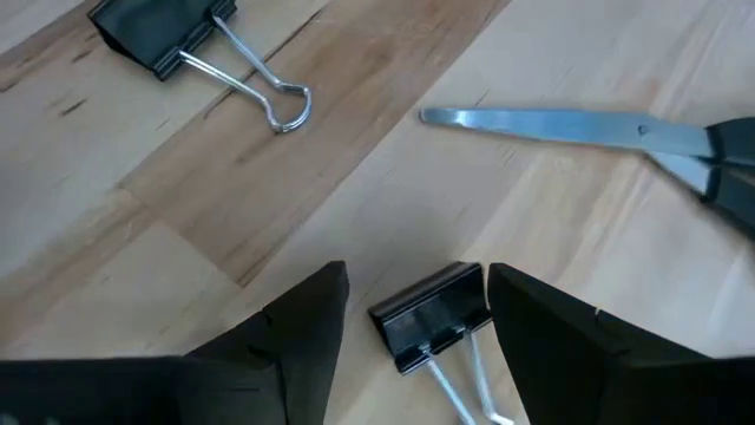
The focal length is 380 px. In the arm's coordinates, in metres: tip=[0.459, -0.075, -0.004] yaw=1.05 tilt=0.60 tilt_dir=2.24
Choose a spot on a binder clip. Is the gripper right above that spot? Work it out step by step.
Binder clip: at (153, 30)
Where the gripper would land: (414, 278)
Offset right in the image ≈ -0.075 m
Offset up in the image ≈ 0.064 m
Image right, in the arm's axes = (cos(yaw), sin(yaw)) = (cos(1.05), sin(1.05)) = (0.498, 0.867)
Image up, in the arm's axes = (-sin(yaw), cos(yaw)) = (-0.867, 0.498)
Move = offset right · image right + offset up · image up = -0.075 · (0.498, 0.867) + 0.064 · (-0.867, 0.498) = (-0.093, -0.033) m
New position = tip + move = (0.459, -0.075) + (-0.093, -0.033) = (0.366, -0.108) m
Distance to move = √((-0.093)² + (-0.033)²) = 0.099 m
Lined up (within 0.02 m)? 0.099 ≥ 0.02, so no
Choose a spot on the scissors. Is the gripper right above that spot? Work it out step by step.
Scissors: at (698, 154)
Where the gripper would land: (414, 278)
Offset right in the image ≈ 0.120 m
Offset up in the image ≈ 0.050 m
Image right, in the arm's axes = (cos(yaw), sin(yaw)) = (cos(1.05), sin(1.05)) = (0.498, 0.867)
Image up, in the arm's axes = (-sin(yaw), cos(yaw)) = (-0.867, 0.498)
Move = offset right · image right + offset up · image up = 0.120 · (0.498, 0.867) + 0.050 · (-0.867, 0.498) = (0.016, 0.129) m
New position = tip + move = (0.459, -0.075) + (0.016, 0.129) = (0.475, 0.054) m
Distance to move = √(0.016² + 0.129²) = 0.130 m
Lined up (within 0.02 m)? 0.130 ≥ 0.02, so no
